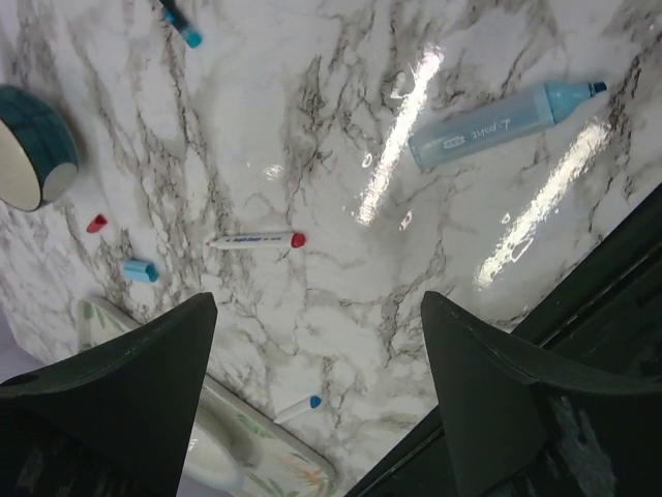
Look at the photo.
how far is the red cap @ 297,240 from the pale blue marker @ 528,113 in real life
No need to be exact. 19 cm
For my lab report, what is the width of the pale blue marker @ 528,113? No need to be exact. 2 cm
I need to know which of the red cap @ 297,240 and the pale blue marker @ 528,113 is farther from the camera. the red cap
